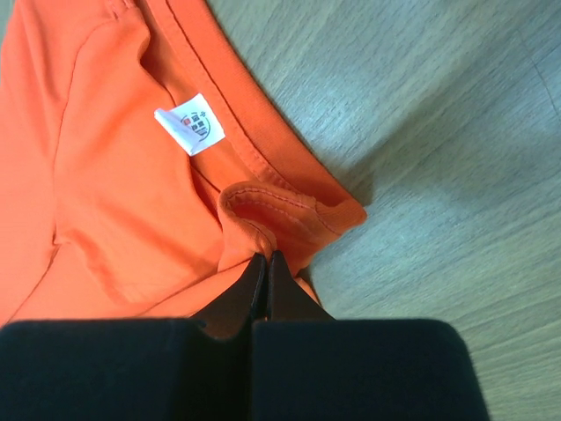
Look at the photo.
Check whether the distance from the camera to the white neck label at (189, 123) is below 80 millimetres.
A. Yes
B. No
B
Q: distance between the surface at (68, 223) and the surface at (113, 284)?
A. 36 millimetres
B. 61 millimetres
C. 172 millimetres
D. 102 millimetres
B
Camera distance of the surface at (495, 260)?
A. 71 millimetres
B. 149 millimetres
B
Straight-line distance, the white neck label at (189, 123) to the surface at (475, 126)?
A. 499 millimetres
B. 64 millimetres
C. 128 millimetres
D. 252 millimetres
C
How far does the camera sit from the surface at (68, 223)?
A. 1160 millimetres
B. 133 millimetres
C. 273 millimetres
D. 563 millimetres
C
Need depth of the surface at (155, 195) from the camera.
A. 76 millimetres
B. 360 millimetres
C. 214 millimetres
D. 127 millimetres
C
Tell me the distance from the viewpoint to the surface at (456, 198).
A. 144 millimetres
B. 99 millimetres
A
